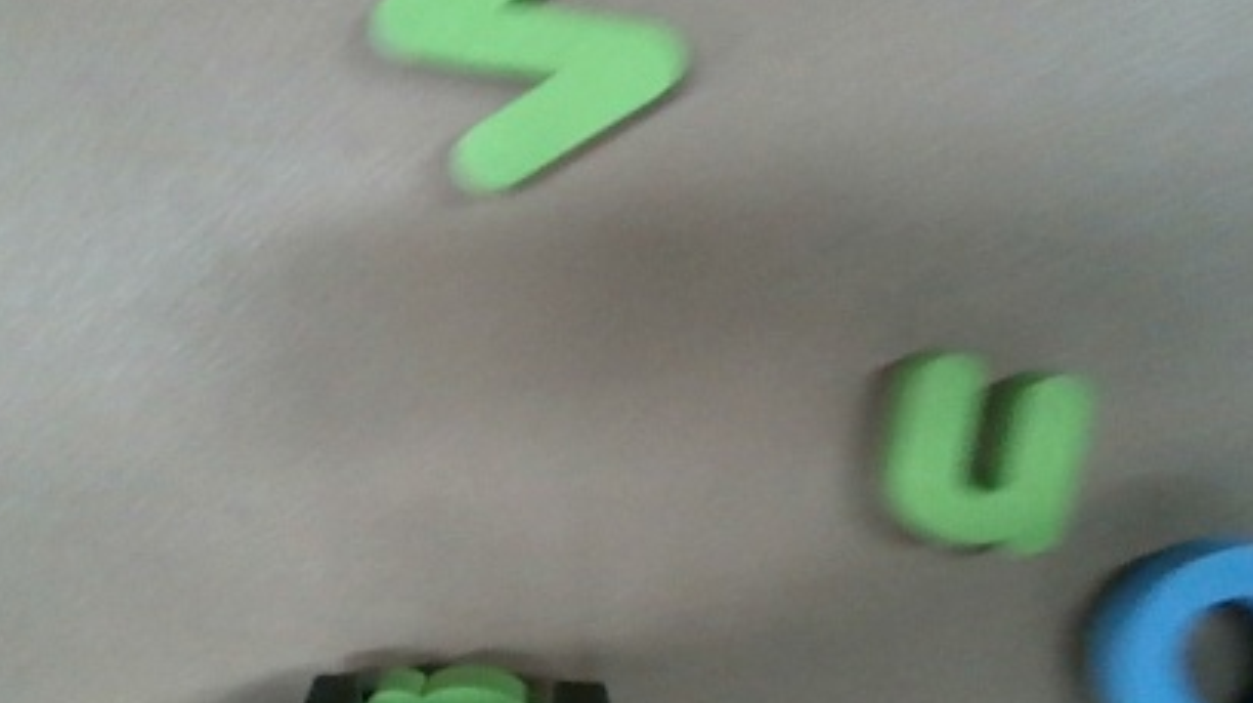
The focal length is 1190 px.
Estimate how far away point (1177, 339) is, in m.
0.16
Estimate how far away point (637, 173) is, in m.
0.16
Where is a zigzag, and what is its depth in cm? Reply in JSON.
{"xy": [594, 66], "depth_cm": 15.3}
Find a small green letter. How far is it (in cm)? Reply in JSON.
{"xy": [984, 455], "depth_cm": 16.1}
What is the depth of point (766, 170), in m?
0.16
